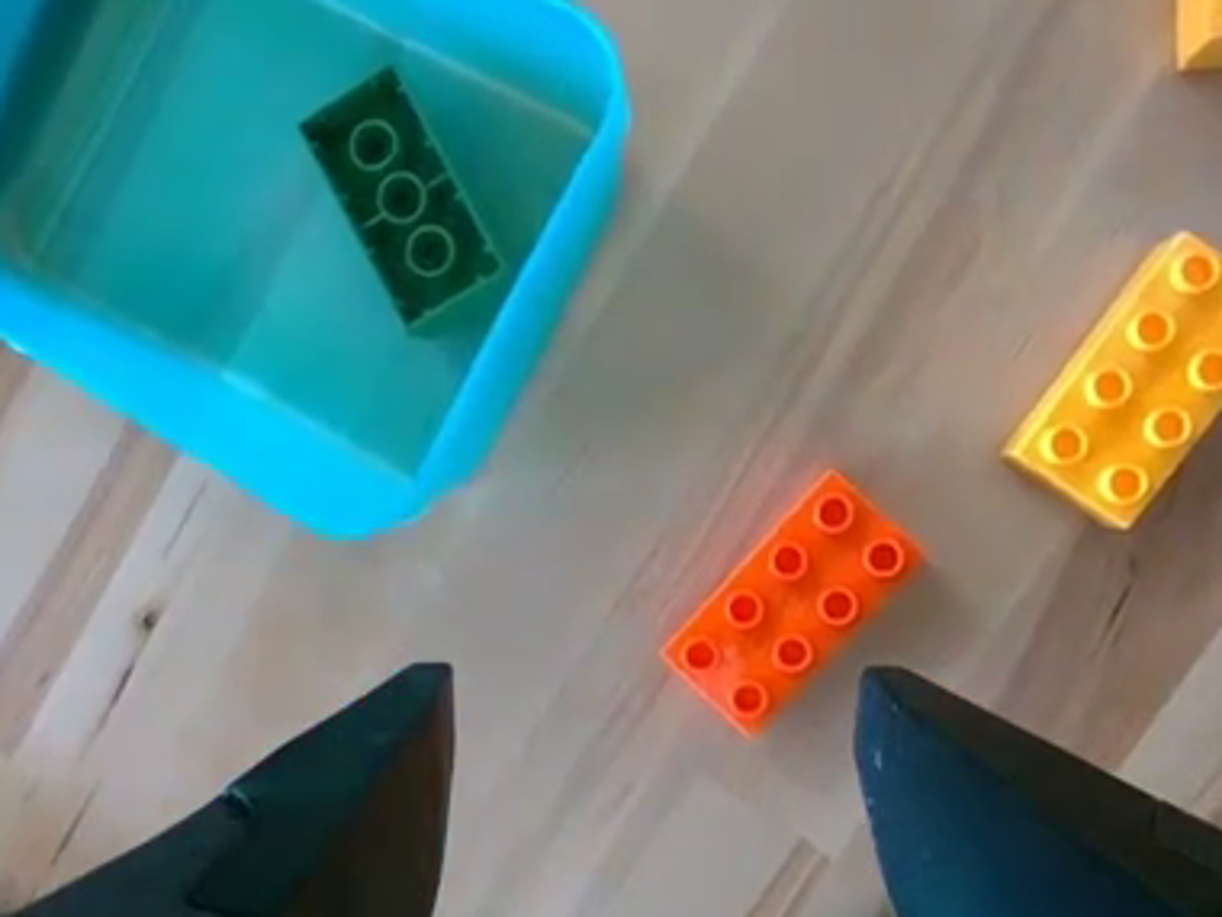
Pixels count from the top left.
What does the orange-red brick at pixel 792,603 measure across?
1.3 in

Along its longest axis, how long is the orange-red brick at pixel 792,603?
2.5 in

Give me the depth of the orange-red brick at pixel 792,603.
10.3 in

